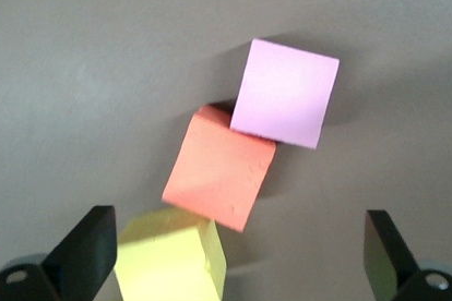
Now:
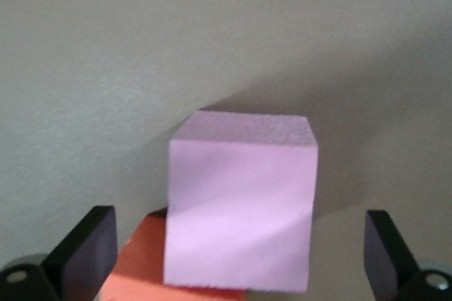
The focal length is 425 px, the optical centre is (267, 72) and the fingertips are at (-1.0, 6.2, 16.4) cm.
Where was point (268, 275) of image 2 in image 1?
[292, 132]
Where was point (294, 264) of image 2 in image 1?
[310, 128]
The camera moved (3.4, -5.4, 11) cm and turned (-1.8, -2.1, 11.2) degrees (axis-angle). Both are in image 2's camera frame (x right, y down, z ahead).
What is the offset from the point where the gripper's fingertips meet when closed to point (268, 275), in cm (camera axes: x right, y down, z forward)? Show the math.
Match in image 1: (292, 132)
Lens distortion: small
Corrected for the turn = (292, 132) rotated by (1.8, 2.1, -11.2) degrees = (317, 111)
Shift in y = 111 - 275 = -164 px
Pixels from centre = 111 - 72 = 39 px
Depth = (focal length · move down - pixels from centre · move ahead) / shift = (425 · (-5.4) - 39 · 11) / (-164) = (-2295 - 429) / (-164) = -2724 / (-164) = 16.6 cm
Right of the camera = (x - centre x) · depth / focal length = (268 - 267) · 16.6 / 425 = 0.0 cm
Down from the camera = (y - centre y) · depth / focal length = (275 - 72) · 16.6 / 425 = 7.9 cm
From the fingertips = (right, down, depth) - fingertips = (0.0, 7.9, 16.6) - (-1.0, 6.2, 16.4) = (1.0, 1.7, 0.2) cm
If I closed now, would that point be between the fingertips? no
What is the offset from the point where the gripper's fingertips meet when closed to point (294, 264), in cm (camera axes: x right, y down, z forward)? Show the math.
Match in image 1: (310, 128)
Lens distortion: small
Corrected for the turn = (310, 128) rotated by (1.8, 2.1, -11.2) degrees = (334, 104)
Shift in y = 104 - 264 = -160 px
Pixels from centre = 104 - 72 = 32 px
Depth = (focal length · move down - pixels from centre · move ahead) / shift = (425 · (-5.4) - 32 · 11) / (-160) = (-2295 - 352) / (-160) = -2647 / (-160) = 16.5 cm
Right of the camera = (x - centre x) · depth / focal length = (294 - 267) · 16.5 / 425 = 1.0 cm
Down from the camera = (y - centre y) · depth / focal length = (264 - 72) · 16.5 / 425 = 7.5 cm
From the fingertips = (right, down, depth) - fingertips = (1.0, 7.5, 16.5) - (-1.0, 6.2, 16.4) = (2.0, 1.3, 0.1) cm
If I closed now, would that point be between the fingertips? maybe
